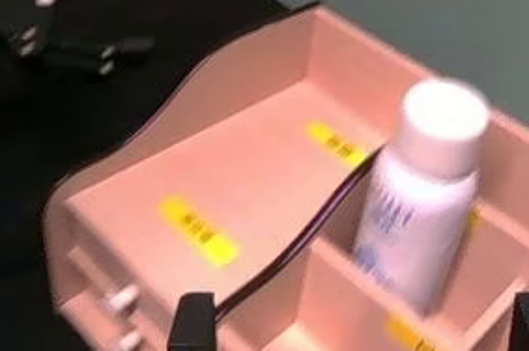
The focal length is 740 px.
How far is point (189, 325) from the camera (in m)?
0.151
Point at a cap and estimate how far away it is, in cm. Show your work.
Location: (443, 112)
Endpoints: (428, 176), (452, 80)
Span in the image = sqrt((452 - 428)^2 + (176 - 80)^2) = 99 px
Physical span ≈ 4.1 cm
Depth = focal length * physical span / span in the image = 740 * 4.1 / 99 = 30.6 cm
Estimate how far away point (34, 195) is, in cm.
46.9
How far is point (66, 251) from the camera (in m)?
0.381
